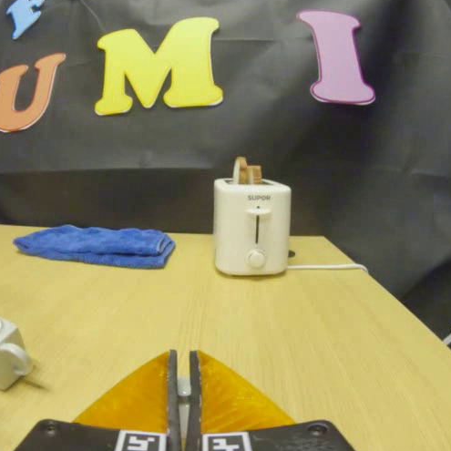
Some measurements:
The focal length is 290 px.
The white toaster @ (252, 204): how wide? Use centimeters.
12.5 cm
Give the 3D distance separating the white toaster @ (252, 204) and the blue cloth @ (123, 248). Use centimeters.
Roughly 26.6 cm.
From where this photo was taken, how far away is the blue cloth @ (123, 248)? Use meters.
Estimated at 0.552 m.
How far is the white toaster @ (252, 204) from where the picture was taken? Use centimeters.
The depth is 44.3 cm.
